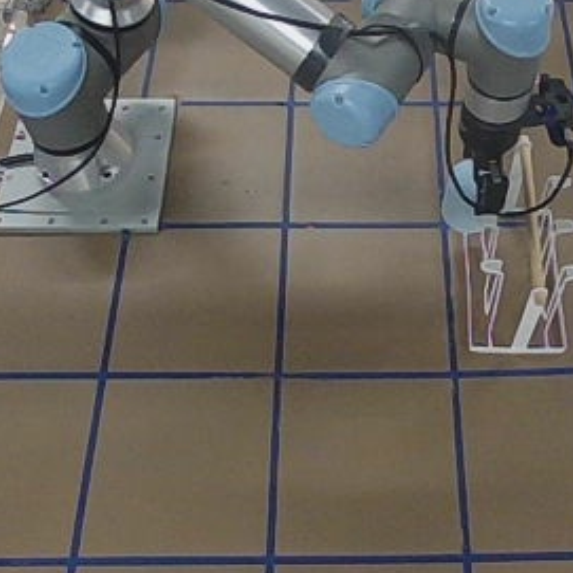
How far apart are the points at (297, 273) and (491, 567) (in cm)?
47.9
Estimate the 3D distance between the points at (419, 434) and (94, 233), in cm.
57.1
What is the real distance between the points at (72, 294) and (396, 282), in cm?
46.8
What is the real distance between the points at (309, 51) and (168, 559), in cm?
63.0
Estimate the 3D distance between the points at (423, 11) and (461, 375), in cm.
49.7
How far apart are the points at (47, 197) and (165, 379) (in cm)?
35.3
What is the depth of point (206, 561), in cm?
94.6
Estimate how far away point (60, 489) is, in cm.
98.9
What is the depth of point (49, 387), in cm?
105.7
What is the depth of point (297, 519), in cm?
97.1
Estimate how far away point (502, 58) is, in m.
0.776
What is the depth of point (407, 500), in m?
0.981
